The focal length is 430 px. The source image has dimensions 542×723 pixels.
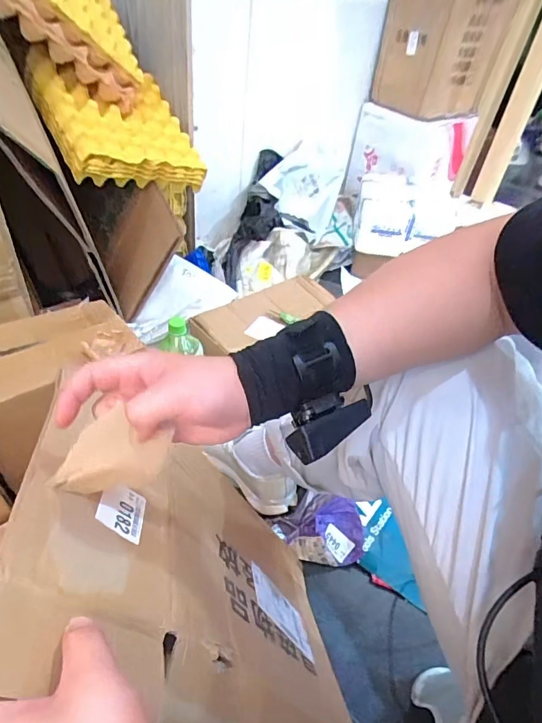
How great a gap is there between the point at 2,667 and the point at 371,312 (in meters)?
0.340

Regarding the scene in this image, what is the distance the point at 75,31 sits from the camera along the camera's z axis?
3.193 ft

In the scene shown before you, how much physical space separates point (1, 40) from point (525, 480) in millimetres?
1099

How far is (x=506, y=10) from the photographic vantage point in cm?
124.9

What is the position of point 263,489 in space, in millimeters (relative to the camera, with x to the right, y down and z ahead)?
(-14, 244, 745)

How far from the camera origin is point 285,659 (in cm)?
40.2

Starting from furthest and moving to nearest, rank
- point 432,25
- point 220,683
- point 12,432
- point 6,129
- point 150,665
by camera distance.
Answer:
1. point 432,25
2. point 6,129
3. point 12,432
4. point 220,683
5. point 150,665

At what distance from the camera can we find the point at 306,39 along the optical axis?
4.675 feet

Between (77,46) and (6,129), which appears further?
(77,46)

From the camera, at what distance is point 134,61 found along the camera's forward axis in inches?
42.31

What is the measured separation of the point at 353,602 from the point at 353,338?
0.513 metres

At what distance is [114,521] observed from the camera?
0.315m

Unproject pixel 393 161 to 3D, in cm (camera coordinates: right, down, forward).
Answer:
(35.6, -53.8, 145.9)

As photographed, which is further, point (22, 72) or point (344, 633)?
point (22, 72)

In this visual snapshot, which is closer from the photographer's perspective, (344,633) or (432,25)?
(344,633)

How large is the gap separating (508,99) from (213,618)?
1.673 m

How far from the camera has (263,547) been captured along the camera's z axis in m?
0.586

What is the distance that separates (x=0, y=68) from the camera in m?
0.823

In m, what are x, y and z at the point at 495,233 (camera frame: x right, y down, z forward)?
(0.166, -0.084, 0.358)

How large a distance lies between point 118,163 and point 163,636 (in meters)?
0.958

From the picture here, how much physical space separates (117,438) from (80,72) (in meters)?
0.975

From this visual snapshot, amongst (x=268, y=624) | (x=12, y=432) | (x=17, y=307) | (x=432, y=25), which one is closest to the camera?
(x=268, y=624)

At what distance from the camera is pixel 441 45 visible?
1246mm
